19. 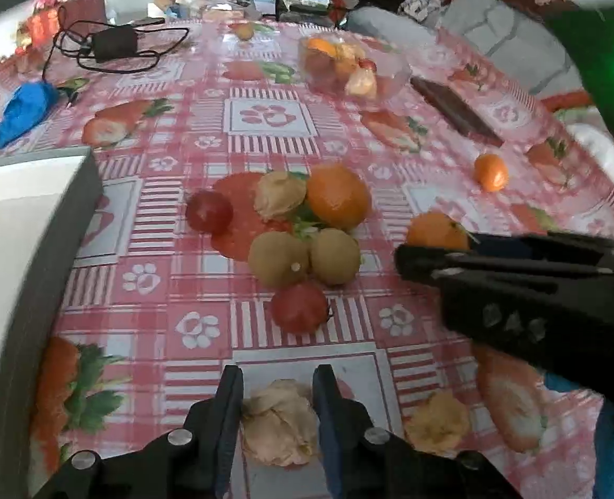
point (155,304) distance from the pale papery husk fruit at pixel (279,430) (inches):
3
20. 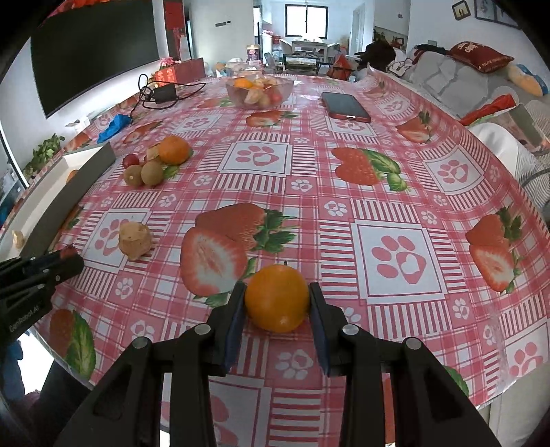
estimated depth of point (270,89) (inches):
11
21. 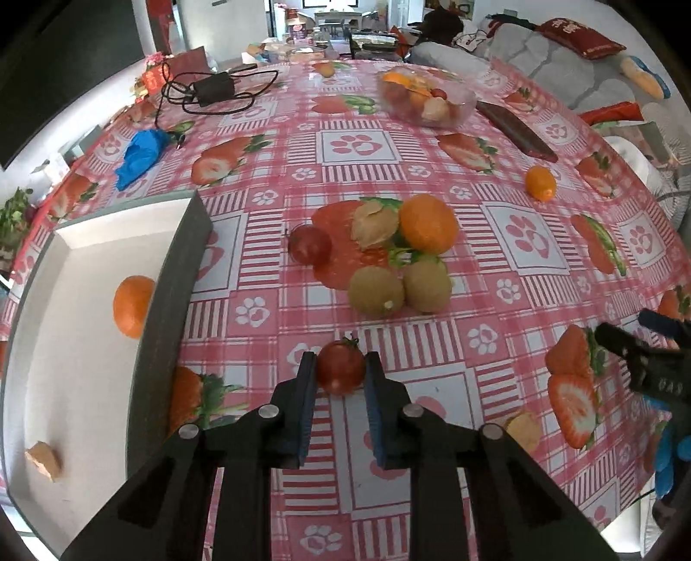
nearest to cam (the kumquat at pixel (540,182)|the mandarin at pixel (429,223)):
mandarin
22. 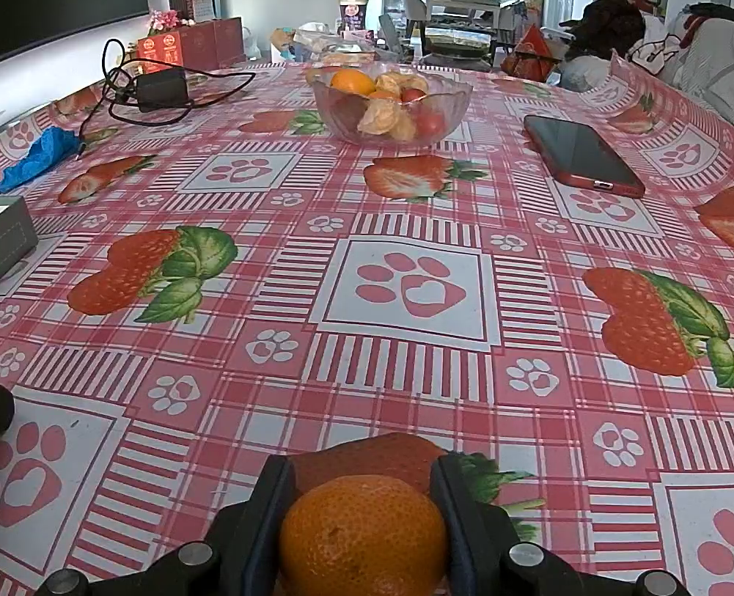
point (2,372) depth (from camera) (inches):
6
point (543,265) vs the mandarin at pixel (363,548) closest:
mandarin at pixel (363,548)
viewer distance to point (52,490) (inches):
4
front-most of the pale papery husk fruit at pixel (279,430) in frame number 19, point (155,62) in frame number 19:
pale papery husk fruit at pixel (279,430) in frame number 19
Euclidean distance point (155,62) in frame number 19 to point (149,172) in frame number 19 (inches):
9
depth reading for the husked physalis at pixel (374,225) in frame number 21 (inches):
6
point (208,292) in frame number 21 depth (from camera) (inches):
6
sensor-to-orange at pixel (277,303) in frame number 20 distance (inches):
4
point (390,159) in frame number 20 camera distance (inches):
9
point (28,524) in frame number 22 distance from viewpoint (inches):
4
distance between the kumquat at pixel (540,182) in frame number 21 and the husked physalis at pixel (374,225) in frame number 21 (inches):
7
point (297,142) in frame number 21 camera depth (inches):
9
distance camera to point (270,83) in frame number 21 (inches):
13
